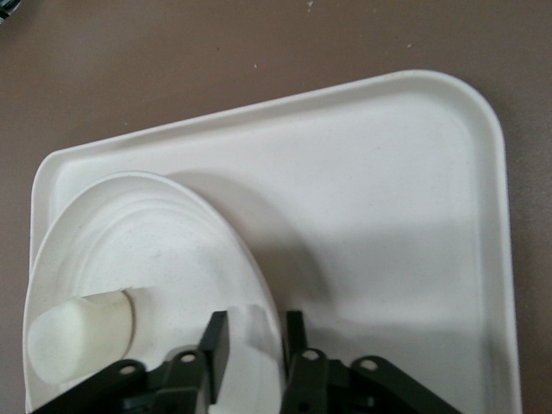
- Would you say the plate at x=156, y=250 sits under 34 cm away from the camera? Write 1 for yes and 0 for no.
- 1
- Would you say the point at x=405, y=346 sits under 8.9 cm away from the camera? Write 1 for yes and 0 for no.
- 0
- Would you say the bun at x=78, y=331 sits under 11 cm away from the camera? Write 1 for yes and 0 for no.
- 0
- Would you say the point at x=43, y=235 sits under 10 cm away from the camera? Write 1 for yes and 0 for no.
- 0
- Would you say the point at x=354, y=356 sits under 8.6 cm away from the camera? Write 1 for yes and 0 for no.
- 0
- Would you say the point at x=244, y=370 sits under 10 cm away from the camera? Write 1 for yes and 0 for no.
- 0
